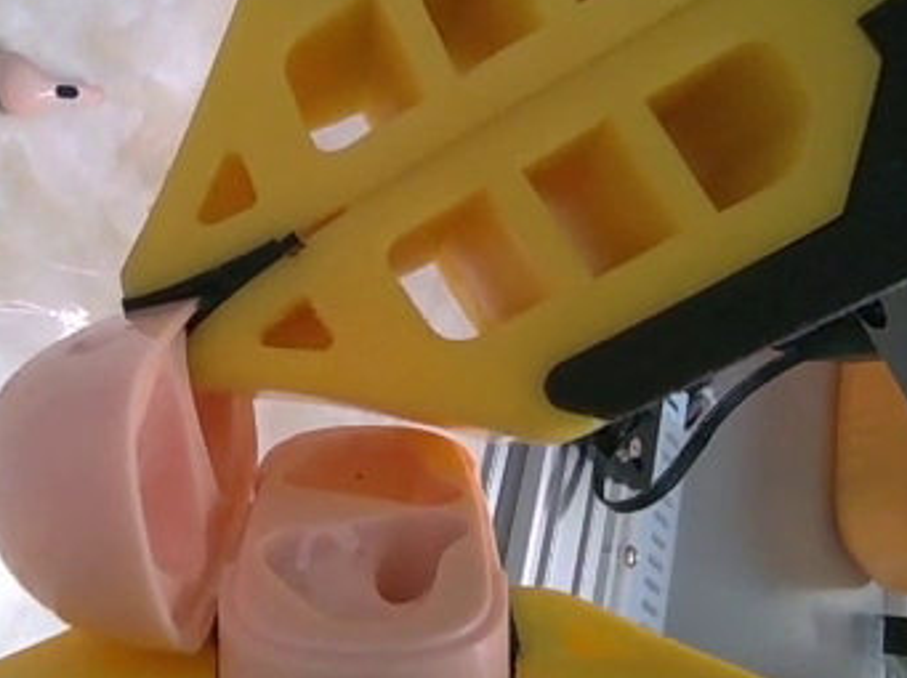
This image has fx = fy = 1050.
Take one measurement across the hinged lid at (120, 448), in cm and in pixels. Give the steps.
Actual size ~ 2.5 cm
Edges: (74, 627), (157, 310)
Apparent size = sqrt((157 - 74)**2 + (627 - 310)**2) = 328 px
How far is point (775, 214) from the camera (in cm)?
7.7
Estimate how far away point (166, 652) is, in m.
0.08
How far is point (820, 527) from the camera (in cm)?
70.6
